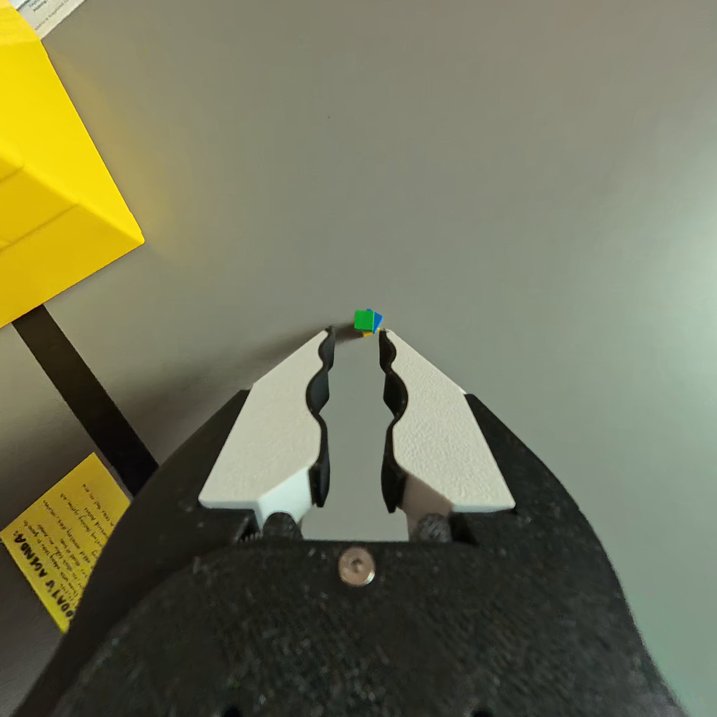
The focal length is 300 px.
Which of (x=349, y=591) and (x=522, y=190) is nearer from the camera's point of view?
(x=349, y=591)

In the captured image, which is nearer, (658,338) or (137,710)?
(137,710)

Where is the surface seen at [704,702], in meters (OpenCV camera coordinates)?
(0.185, 0.184, 0.161)

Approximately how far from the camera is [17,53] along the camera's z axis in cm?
17.2

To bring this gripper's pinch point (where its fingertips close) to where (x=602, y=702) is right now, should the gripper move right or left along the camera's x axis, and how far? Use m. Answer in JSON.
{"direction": "right", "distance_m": 0.030}

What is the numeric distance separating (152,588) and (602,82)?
322 millimetres

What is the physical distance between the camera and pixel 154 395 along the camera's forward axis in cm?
19.3

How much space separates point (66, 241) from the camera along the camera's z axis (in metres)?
0.167

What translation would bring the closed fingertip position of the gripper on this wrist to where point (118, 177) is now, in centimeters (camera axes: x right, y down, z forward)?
(-16.5, -10.9, 5.4)

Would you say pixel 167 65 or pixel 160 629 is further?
pixel 167 65

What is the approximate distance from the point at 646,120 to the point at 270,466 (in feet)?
0.960

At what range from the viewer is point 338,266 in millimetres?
194

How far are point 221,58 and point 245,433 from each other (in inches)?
10.67

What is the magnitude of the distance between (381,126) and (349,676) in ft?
0.831

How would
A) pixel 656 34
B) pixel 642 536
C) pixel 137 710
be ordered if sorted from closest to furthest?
pixel 137 710 → pixel 642 536 → pixel 656 34

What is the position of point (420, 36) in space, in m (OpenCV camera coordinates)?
(0.042, -0.217, 0.203)

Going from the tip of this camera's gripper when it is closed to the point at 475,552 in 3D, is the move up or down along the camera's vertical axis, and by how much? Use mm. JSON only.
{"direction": "down", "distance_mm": 48}

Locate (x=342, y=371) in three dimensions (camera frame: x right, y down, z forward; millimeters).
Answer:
(-10, 8, 188)

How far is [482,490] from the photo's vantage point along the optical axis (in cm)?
6.6

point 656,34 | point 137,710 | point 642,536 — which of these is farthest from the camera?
point 656,34

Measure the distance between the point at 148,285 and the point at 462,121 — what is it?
0.763ft

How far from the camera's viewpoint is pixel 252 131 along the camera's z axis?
0.204m

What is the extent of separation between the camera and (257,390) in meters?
0.094

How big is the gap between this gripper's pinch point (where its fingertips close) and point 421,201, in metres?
0.105

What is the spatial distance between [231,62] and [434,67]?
0.458 ft

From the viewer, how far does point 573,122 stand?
0.631ft

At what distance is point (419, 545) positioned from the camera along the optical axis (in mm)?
53
